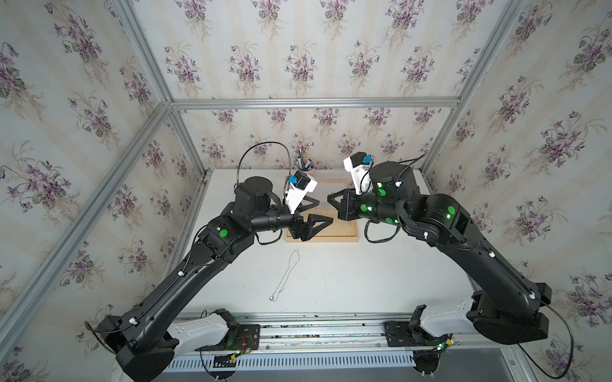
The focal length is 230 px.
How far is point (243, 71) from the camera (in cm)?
89.2
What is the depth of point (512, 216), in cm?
77.1
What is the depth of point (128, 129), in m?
0.76
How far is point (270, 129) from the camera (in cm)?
108.4
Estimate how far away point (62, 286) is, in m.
0.55
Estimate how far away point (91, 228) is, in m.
0.59
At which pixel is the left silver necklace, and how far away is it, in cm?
(294, 258), 92.3 cm
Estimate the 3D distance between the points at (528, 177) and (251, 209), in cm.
83.7
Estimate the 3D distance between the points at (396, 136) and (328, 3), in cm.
62.9
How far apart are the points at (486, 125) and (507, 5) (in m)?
0.37
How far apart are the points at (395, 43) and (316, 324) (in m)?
1.02
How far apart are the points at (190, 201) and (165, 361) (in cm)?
83.4
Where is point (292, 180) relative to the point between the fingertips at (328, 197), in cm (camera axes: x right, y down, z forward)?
-8.5, -4.0, -9.4
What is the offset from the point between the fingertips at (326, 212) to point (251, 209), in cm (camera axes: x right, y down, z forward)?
-15.9, -1.7, -13.3
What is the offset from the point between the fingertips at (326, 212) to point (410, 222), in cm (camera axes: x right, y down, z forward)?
12.8, 0.1, -19.0
